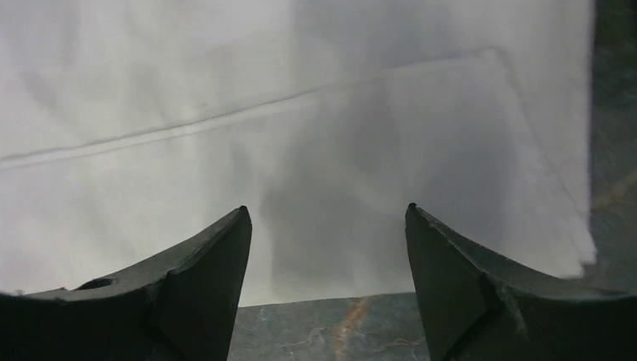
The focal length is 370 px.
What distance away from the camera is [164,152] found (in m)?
0.185

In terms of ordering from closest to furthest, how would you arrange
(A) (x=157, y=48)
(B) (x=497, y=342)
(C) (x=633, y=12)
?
1. (B) (x=497, y=342)
2. (C) (x=633, y=12)
3. (A) (x=157, y=48)

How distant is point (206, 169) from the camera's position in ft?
0.594

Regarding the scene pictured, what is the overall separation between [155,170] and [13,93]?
9.3cm

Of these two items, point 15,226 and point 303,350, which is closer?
point 303,350

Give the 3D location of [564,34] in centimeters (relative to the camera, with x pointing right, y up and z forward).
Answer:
(9.4, 5.6, 13.4)

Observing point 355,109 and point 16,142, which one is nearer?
point 355,109

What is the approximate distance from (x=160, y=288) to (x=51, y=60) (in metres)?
0.179

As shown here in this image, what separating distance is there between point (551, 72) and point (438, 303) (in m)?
0.101

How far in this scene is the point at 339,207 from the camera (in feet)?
0.553

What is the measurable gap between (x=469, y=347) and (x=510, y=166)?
90mm

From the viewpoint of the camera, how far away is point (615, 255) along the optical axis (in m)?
0.144

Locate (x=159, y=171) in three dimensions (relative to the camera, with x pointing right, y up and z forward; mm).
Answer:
(-81, 5, 188)

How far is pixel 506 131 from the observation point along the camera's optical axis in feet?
0.475

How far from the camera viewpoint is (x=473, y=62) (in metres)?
0.143

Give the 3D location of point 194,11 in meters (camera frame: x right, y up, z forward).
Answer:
(-0.057, 0.078, 0.167)

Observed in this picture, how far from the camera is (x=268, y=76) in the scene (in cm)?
16.5

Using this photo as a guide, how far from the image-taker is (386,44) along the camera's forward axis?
0.492ft

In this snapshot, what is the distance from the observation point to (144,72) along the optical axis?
0.589ft

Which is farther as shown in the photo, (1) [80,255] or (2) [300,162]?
(1) [80,255]

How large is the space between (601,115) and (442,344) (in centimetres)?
10.9

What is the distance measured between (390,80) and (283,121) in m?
0.051

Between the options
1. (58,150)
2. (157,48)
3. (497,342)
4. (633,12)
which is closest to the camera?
(497,342)
